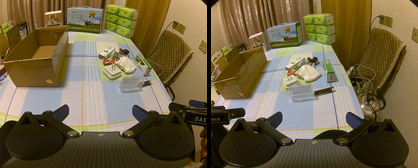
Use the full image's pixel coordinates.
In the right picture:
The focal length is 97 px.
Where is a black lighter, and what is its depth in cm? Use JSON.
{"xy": [324, 91], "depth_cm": 37.6}
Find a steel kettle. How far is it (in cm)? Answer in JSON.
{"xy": [369, 104], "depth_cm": 47.8}
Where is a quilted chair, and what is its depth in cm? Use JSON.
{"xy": [383, 58], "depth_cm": 59.6}
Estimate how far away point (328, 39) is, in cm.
68.0
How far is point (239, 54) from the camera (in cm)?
51.5
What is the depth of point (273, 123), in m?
0.097
